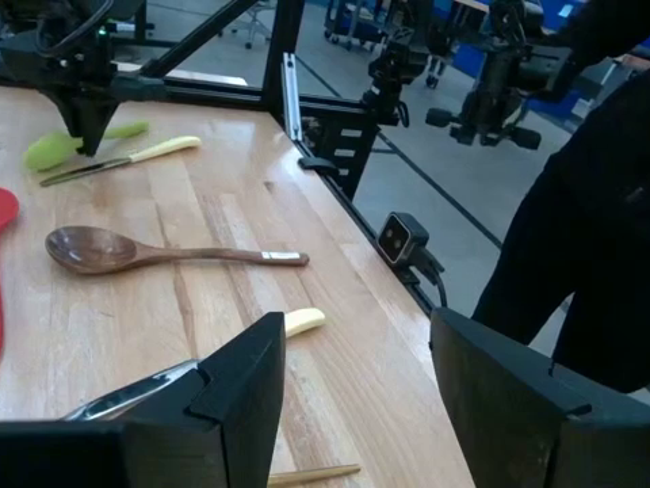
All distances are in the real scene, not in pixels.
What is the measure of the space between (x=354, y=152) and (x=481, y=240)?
167.7 cm

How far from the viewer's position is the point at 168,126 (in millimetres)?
626

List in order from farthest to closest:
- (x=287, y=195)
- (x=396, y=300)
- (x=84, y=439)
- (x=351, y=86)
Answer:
(x=351, y=86)
(x=287, y=195)
(x=396, y=300)
(x=84, y=439)

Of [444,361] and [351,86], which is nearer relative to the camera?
[444,361]

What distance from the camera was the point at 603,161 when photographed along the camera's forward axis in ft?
2.040

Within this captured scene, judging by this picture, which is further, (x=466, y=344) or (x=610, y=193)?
(x=610, y=193)

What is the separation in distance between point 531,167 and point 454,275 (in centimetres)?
207.1

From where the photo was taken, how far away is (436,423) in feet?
1.091

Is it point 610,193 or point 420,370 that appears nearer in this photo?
point 420,370

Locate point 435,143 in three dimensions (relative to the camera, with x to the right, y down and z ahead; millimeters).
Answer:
(868, -795, 3481)

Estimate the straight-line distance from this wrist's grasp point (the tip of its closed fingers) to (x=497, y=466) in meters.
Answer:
0.045

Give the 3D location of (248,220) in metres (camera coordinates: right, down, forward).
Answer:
(-0.085, -0.026, 0.485)

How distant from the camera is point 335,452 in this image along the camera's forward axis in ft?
0.957

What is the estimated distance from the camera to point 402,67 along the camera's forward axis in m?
0.837

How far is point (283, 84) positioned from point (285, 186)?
0.817 ft

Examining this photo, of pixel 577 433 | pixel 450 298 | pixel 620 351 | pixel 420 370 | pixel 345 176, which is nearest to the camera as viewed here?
pixel 577 433

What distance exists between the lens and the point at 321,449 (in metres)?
0.290

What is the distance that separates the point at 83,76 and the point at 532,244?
2.260 ft

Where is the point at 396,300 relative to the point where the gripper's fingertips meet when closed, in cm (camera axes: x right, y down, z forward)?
(6.4, 3.6, 33.1)

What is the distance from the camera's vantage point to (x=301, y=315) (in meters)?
0.365

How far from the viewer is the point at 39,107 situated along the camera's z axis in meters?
0.569

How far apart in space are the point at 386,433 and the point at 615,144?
0.534m

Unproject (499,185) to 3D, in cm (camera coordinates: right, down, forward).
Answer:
(121.7, -41.3, 309.8)

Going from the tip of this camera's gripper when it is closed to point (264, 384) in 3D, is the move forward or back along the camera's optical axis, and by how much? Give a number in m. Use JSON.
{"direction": "back", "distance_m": 0.029}

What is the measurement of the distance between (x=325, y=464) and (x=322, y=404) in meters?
0.044

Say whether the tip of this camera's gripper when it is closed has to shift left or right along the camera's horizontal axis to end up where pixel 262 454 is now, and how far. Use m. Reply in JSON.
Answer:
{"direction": "left", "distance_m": 0.019}

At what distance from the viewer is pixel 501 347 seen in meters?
0.081
